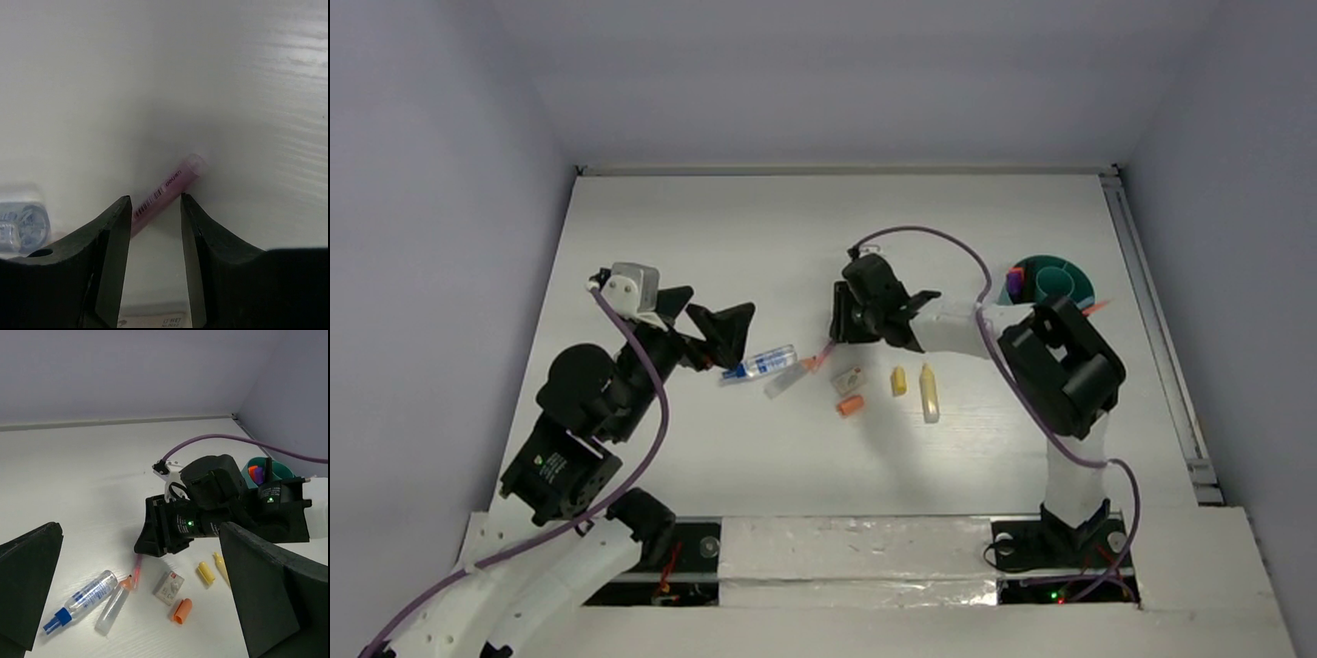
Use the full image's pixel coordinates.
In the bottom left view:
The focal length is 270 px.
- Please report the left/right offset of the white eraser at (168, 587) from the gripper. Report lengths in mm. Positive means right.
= 38
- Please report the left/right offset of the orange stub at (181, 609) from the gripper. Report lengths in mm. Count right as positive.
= 59
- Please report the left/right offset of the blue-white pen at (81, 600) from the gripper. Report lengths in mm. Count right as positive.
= -100
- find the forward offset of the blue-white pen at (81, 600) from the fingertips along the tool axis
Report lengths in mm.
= 55
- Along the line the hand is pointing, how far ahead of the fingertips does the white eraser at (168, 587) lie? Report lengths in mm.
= 92
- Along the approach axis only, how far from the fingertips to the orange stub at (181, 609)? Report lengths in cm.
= 5.4
